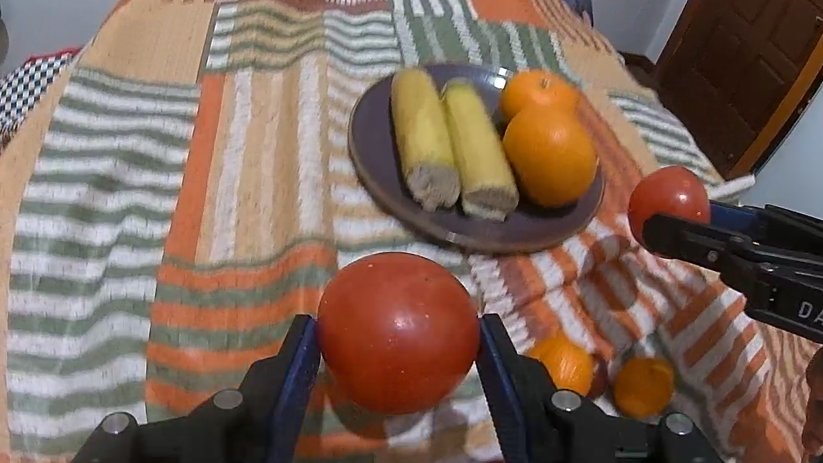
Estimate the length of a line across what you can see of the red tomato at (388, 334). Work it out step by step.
Physical size ≈ 4.7 cm
Edges: (317, 334), (479, 334)
Size in the image = 479 - 317 = 162 px
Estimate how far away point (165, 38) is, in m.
0.30
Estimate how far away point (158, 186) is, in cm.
23.9
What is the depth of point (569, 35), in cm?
47.5
